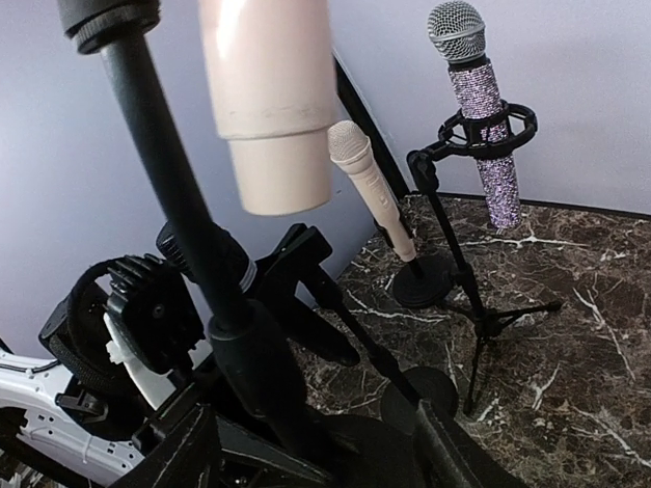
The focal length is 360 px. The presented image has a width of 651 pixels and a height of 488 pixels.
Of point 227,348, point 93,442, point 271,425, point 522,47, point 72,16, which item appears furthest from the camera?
point 522,47

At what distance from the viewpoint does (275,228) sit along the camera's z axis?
0.717 m

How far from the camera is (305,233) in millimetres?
291

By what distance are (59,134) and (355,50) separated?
58.0 cm

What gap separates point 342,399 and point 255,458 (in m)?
0.419

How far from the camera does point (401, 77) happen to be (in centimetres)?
63.7

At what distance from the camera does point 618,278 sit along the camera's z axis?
39.5cm

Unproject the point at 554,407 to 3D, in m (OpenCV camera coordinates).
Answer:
(0.278, 0.196, 0.338)

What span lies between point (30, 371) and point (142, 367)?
0.752 feet

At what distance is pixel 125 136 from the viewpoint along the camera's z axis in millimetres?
513

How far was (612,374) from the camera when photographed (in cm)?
31.8

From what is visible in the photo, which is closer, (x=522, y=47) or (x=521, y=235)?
(x=522, y=47)

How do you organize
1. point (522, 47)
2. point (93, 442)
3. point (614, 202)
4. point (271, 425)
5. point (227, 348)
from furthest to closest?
1. point (614, 202)
2. point (522, 47)
3. point (93, 442)
4. point (271, 425)
5. point (227, 348)

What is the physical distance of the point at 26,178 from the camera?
422 mm

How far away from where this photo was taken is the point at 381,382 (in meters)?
0.509

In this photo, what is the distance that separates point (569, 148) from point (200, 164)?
25.37 inches

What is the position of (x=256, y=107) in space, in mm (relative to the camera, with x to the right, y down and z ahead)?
(-15, -30, 74)

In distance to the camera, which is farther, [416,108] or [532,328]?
[416,108]

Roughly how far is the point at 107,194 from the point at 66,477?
22.76 inches

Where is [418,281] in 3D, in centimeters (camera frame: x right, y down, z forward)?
(16.3, 6.6, 60.5)

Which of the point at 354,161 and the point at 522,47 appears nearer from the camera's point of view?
the point at 354,161

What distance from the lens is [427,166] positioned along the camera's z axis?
0.296m

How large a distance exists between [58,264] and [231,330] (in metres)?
0.560
